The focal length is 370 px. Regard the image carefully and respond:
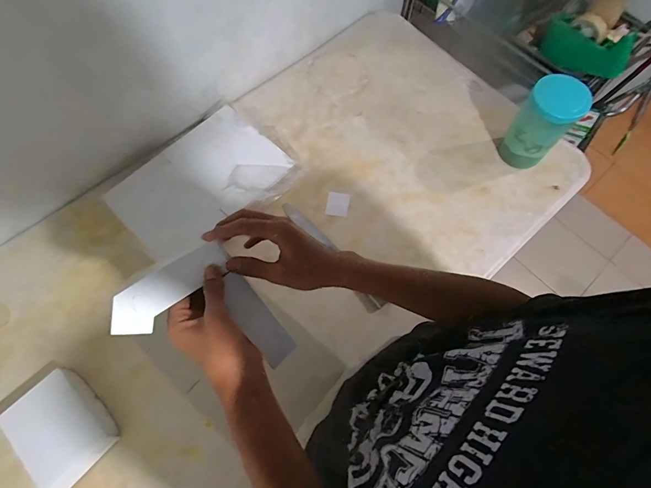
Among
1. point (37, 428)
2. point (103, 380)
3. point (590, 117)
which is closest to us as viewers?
point (37, 428)

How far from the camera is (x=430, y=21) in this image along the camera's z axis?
111.4 centimetres

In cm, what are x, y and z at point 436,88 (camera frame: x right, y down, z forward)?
(28.4, -39.9, 95.4)

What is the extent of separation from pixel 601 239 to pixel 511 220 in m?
0.968

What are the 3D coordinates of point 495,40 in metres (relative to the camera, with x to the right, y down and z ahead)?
(0.473, -0.566, 1.033)

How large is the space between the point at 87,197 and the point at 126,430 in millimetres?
506

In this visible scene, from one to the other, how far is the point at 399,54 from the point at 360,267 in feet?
2.563

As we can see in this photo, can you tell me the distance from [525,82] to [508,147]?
37.1cm

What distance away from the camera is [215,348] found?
1.239 feet

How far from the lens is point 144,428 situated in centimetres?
65.3

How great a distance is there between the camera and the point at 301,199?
0.839 metres

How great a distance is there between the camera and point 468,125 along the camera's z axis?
3.068 ft

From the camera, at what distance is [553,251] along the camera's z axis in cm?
147.4

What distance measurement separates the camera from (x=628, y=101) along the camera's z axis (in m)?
0.893

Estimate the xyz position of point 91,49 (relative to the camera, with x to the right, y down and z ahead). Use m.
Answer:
(-0.472, -0.393, 0.752)

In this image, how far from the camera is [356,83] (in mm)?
977

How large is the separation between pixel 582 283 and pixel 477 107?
908 millimetres

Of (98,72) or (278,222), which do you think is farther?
(98,72)

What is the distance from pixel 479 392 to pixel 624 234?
64.79 inches

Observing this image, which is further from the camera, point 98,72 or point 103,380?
point 98,72

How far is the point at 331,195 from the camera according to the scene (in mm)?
859

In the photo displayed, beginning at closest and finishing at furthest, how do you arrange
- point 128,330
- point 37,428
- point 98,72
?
point 128,330 → point 37,428 → point 98,72
